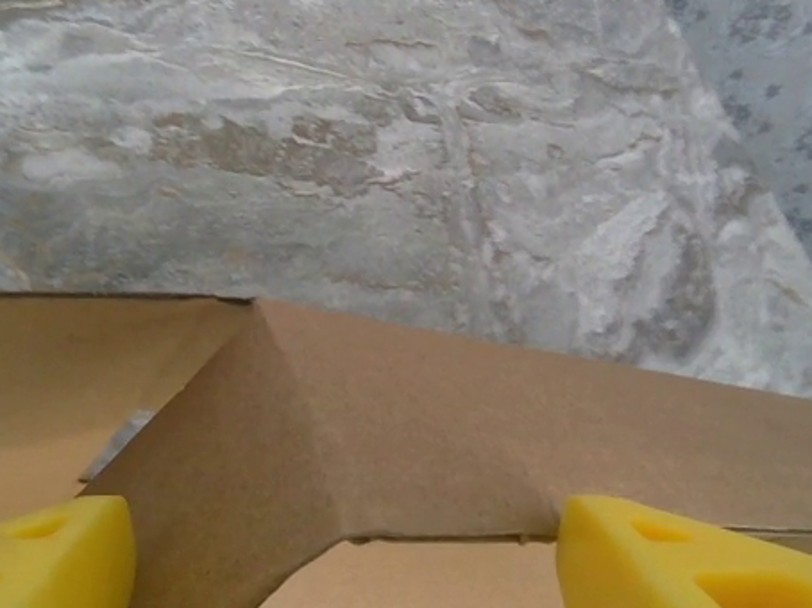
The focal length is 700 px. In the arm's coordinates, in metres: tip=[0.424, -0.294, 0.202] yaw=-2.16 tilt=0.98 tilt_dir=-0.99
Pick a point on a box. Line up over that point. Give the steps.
Box: at (346, 485)
Going straight down, the gripper lands at: (345, 535)
Gap right in the picture ~ -0.004 m
Gap up in the picture ~ 0.006 m
Picture right, in the arm's axes = (cos(yaw), sin(yaw)) = (cos(-2.16), sin(-2.16)) = (-0.556, -0.831)
Picture up, in the arm's axes = (-sin(yaw), cos(yaw)) = (0.831, -0.556)
Move = gap right * picture right + gap up * picture up = -0.004 * (-0.556, -0.831) + 0.006 * (0.831, -0.556) = (0.007, 0.000) m
Target = tip + move = (0.424, -0.294) + (0.007, 0.000) = (0.431, -0.294) m
Distance to move = sqrt(0.007**2 + 0.000**2) = 0.007 m
Lined up already (within 0.02 m)? 0.007 < 0.02, so yes
